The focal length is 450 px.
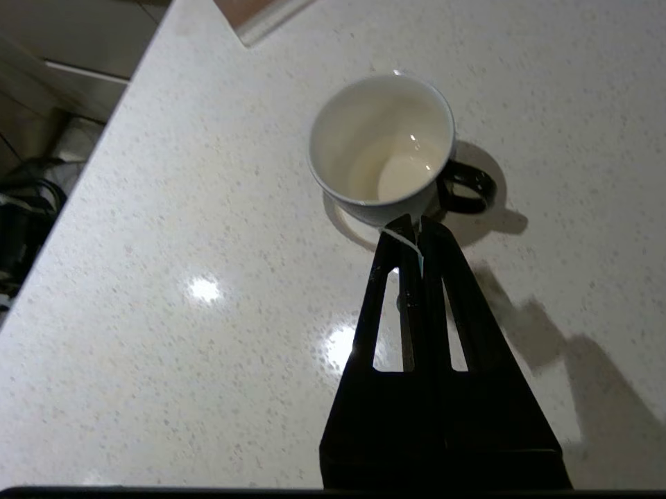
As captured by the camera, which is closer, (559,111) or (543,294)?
(543,294)

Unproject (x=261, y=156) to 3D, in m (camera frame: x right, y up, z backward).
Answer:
(-0.062, 0.082, -0.409)

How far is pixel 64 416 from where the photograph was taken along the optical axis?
0.394 metres

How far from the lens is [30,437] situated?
39.9 cm

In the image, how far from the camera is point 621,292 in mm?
288

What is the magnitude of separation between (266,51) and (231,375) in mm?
297

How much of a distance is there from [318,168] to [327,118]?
3.5cm

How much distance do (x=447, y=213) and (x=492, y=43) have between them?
0.155 meters

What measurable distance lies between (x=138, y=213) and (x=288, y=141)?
15.4cm

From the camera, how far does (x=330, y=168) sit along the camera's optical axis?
0.940 feet

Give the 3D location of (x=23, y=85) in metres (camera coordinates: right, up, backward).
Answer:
(-0.912, 0.486, -1.432)

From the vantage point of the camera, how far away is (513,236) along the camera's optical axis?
0.321 metres

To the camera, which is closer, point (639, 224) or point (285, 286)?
point (639, 224)

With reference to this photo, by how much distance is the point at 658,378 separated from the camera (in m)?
0.267

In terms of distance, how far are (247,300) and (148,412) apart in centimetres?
11.8

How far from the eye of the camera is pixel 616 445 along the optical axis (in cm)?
26.6

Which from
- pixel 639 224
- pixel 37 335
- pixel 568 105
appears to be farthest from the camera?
pixel 37 335

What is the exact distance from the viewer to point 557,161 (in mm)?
325

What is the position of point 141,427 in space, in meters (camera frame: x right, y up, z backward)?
(-0.150, -0.141, -0.370)

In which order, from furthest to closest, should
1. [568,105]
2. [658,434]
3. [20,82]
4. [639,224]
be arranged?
1. [20,82]
2. [568,105]
3. [639,224]
4. [658,434]

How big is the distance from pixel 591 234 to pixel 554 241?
2.5cm

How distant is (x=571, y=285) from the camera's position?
299mm

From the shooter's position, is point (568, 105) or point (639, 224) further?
point (568, 105)
